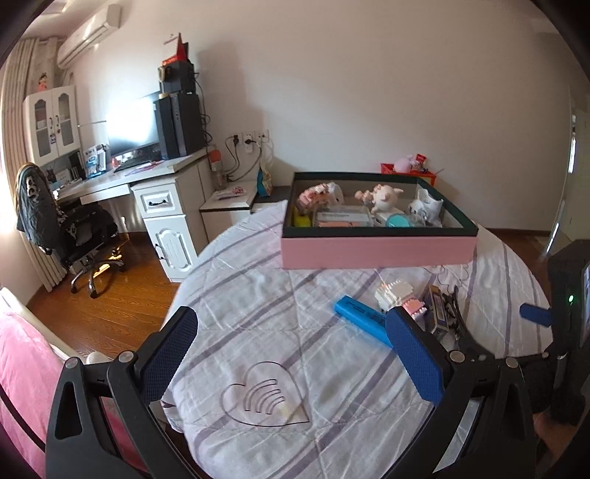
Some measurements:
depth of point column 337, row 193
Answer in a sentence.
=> Point column 337, row 193 sits 0.39 m from the camera.
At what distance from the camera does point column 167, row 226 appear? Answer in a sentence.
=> In this image, the depth of point column 167, row 226 is roughly 1.10 m.
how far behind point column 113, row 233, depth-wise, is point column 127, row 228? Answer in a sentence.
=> The depth of point column 127, row 228 minus the depth of point column 113, row 233 comes out to 0.51 m.
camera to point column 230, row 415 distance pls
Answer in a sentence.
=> Point column 230, row 415 is at a depth of 0.14 m.
